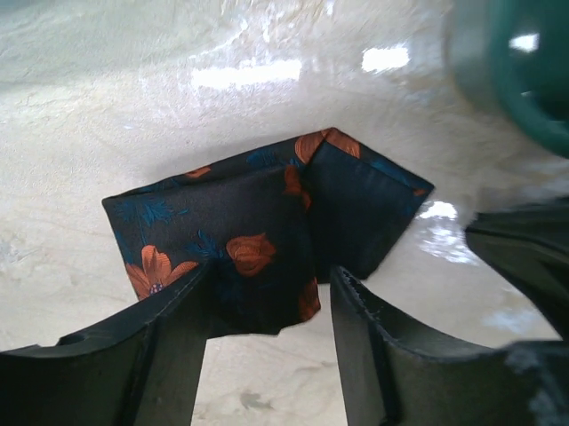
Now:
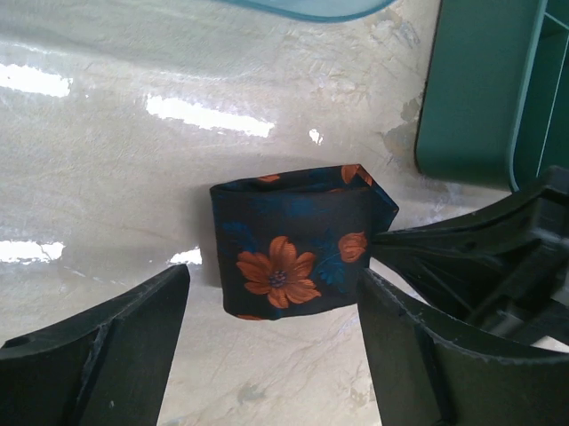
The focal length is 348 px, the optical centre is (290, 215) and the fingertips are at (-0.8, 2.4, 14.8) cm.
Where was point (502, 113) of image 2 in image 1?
out of view
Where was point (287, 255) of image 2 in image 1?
[160, 266]
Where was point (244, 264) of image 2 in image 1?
[130, 276]
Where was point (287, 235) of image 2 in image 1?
[153, 244]
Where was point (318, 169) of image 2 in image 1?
[261, 150]
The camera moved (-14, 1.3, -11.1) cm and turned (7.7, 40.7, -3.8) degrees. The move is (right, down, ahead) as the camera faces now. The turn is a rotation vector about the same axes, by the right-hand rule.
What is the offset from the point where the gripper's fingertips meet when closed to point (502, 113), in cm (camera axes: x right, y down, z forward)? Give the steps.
In image 1: out of view, so can't triangulate
Depth by eye ≈ 20.1 cm
Right of the camera ≈ 12.5 cm
Down from the camera ≈ -6.0 cm
From the fingertips = (right, down, depth) − fingertips = (12.5, -6.0, 20.1) − (-0.8, 2.4, 14.8) = (13.3, -8.4, 5.3) cm
Between the fingers? no
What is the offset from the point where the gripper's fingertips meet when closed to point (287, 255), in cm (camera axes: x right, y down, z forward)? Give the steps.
In image 1: (160, 266)
Lens distortion: small
With the camera's turn undone = (160, 266) rotated by (-7.7, -40.7, 3.8) degrees = (-380, 362)
Parallax in x = -380 − 287 = -667 px
Pixels from centre = -380 − 290 = -670 px
Depth = (focal length × move right − pixels from centre × move ahead) / parallax = (348 × (-14) − (-670) × (-11.1)) / (-667) = (-4872 − 7437) / (-667) = -12309 / (-667) = 18.5 cm
Right of the camera = (x − centre x) × depth / focal length = (287 − 290) × 18.5 / 348 = -0.2 cm
Down from the camera = (y − centre y) × depth / focal length = (255 − 215) × 18.5 / 348 = 2.1 cm
From the fingertips = (right, down, depth) − fingertips = (-0.2, 2.1, 18.5) − (-0.8, 2.4, 14.8) = (0.6, -0.3, 3.7) cm
Between the fingers? no
